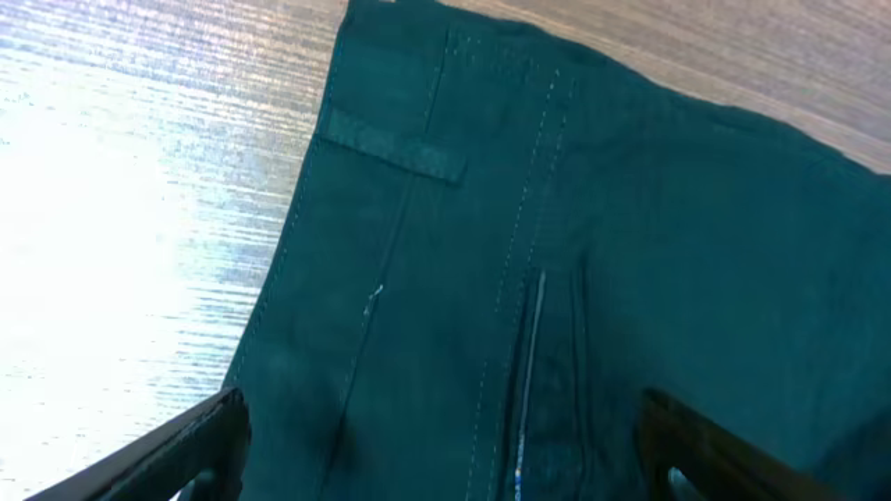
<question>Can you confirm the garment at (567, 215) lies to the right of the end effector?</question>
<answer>Yes</answer>
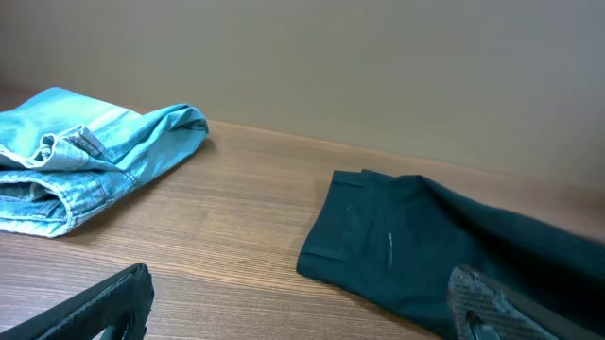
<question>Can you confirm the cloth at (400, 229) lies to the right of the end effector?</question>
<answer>Yes</answer>
